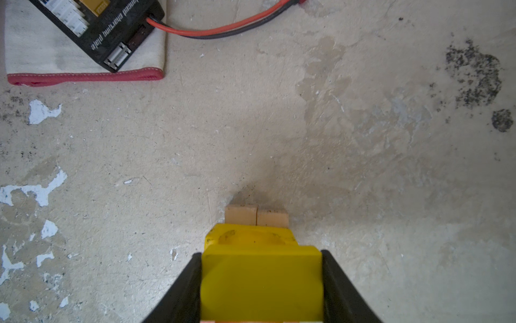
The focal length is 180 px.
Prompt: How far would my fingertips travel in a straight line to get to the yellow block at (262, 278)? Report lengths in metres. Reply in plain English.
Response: The yellow block at (262, 278) is located 0.011 metres from the end effector's fingertips.

